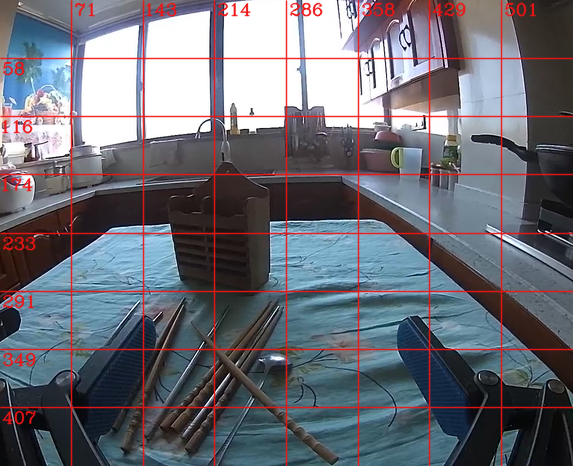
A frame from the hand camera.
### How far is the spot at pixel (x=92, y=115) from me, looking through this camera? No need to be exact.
1952 mm

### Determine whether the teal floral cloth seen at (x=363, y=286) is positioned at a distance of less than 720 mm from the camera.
yep

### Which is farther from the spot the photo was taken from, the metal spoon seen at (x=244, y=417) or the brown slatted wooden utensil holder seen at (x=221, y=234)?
the brown slatted wooden utensil holder

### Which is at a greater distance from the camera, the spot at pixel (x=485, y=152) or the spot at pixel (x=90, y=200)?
the spot at pixel (x=90, y=200)

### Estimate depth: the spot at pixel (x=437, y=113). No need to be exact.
1335 mm

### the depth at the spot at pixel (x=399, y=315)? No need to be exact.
336 mm

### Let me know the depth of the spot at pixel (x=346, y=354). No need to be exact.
277 mm

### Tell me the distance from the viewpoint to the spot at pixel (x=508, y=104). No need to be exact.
565 mm

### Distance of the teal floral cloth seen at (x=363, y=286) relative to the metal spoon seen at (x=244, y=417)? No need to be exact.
272 mm

